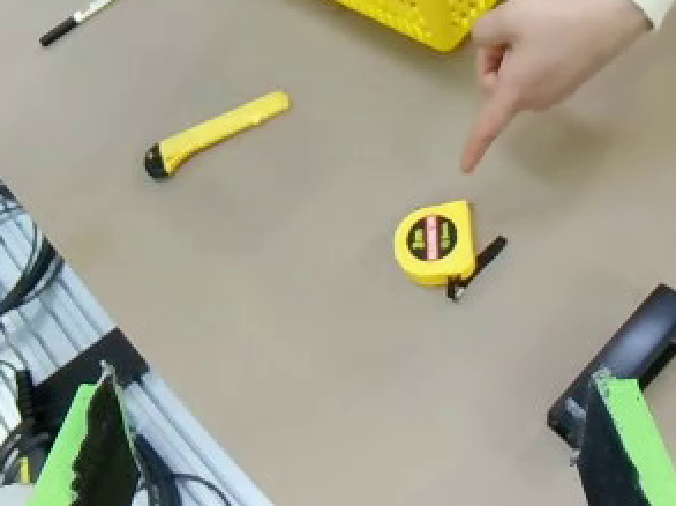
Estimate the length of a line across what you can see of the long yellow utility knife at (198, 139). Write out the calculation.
Real size: about 14.0 cm
Endpoints: (146, 169), (280, 93)
Size in pixels = sqrt((280 - 146)^2 + (169 - 93)^2) = 154 px
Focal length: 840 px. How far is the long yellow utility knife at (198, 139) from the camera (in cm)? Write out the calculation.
Depth = focal length * real size / size in pixels = 840 * 14.0 / 154 = 76.4 cm
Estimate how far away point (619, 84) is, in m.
0.661
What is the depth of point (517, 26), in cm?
53.9
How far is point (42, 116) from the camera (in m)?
0.853
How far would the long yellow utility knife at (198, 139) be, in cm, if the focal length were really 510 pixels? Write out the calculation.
Depth = focal length * real size / size in pixels = 510 * 14.0 / 154 = 46.4 cm
